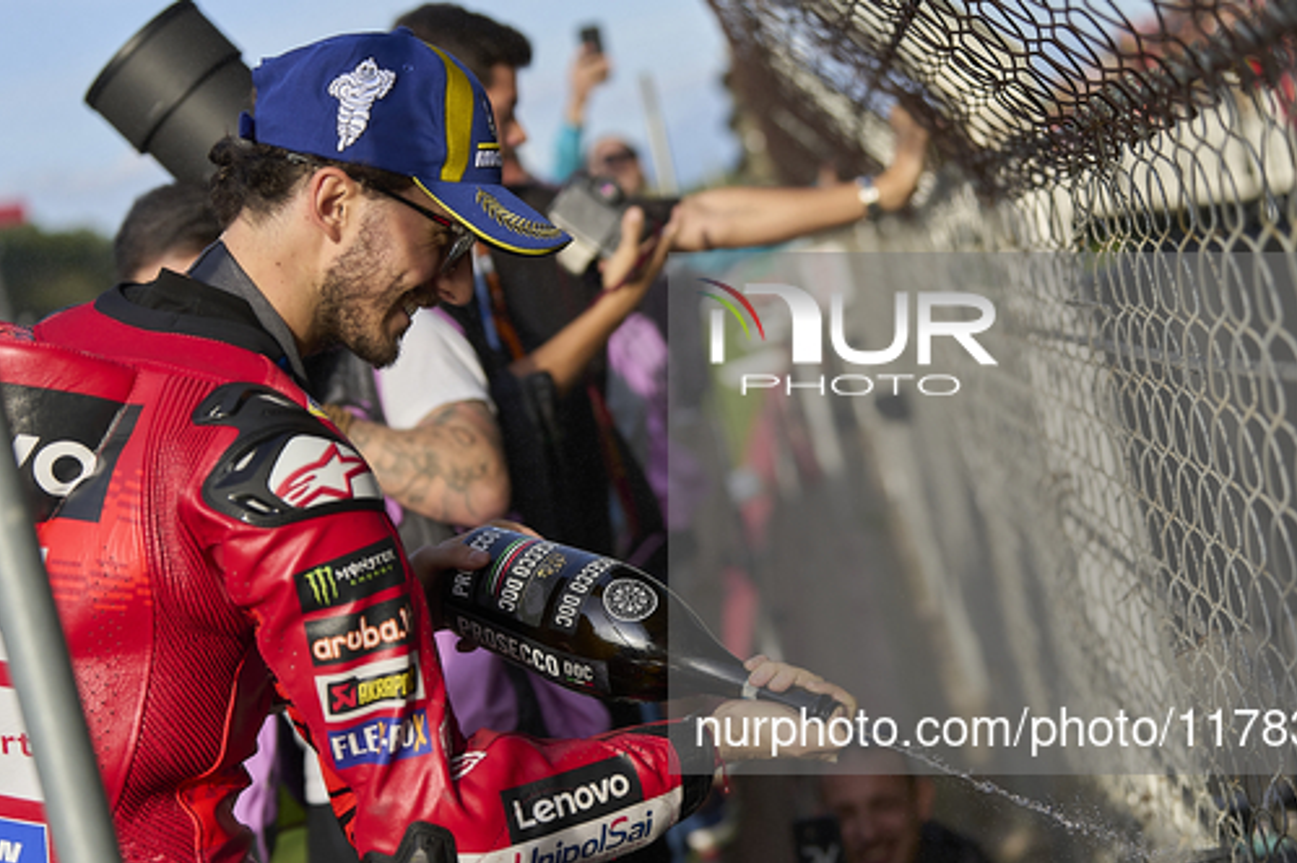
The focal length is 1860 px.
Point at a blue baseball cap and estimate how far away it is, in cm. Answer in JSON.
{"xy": [398, 126], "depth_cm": 129.0}
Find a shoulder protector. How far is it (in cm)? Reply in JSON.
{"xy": [282, 461], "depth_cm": 116.3}
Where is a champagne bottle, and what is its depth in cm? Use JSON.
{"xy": [596, 625], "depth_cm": 138.4}
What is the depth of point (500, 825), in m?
1.201
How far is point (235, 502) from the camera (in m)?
1.159
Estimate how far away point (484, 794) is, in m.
1.197
